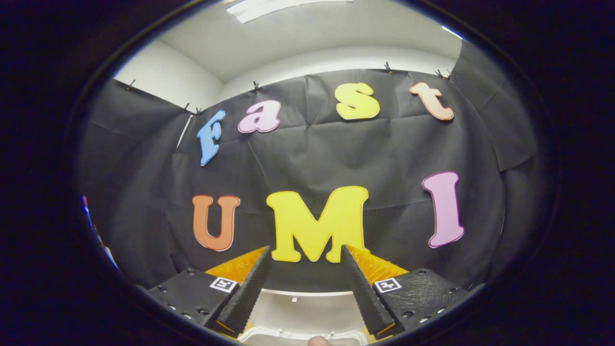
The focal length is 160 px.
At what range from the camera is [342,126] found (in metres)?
0.55

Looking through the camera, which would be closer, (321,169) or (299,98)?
(321,169)

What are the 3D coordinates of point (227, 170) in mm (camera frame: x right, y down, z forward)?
(-367, -41, 622)

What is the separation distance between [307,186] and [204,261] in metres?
0.68

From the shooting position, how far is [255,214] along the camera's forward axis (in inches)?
21.25

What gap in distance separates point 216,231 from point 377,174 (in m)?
0.70

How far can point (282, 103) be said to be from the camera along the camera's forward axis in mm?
668

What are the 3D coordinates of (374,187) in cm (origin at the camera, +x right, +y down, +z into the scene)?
(21.2, 3.3, 46.7)

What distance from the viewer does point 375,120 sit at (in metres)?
0.52

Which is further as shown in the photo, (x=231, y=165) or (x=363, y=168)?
(x=231, y=165)

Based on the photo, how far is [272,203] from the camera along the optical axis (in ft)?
1.75

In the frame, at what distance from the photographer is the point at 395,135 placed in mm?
489

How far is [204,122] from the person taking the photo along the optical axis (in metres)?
0.80

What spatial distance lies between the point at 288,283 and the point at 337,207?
38.4 centimetres

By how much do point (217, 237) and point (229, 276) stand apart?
62.1 cm

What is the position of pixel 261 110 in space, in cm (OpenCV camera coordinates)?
(-24.7, -39.9, 68.8)

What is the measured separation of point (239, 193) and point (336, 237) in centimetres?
41.8

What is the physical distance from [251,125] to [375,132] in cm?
55.0

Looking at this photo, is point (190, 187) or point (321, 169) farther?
point (190, 187)

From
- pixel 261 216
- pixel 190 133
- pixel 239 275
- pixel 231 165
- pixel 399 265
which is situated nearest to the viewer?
pixel 239 275

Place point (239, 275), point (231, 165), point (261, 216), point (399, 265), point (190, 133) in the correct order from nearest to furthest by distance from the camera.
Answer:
point (239, 275) < point (399, 265) < point (261, 216) < point (231, 165) < point (190, 133)

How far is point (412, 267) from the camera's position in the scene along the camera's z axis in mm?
351

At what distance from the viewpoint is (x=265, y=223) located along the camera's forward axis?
0.52m
